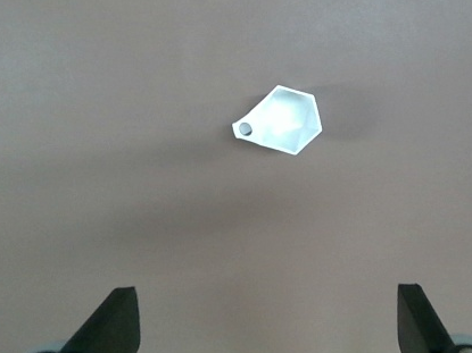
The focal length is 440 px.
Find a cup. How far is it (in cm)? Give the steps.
Pixel: (281, 120)
Opposite edges: (250, 110), (320, 130)
Apparent size = sqrt((320 - 250)^2 + (130 - 110)^2) = 73 px
Physical size ≈ 9.9 cm
Depth = focal length * physical size / apparent size = 440 * 9.9 / 73 = 59.7 cm
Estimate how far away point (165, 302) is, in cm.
68.1
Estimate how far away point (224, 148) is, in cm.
64.1
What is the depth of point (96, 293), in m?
0.680
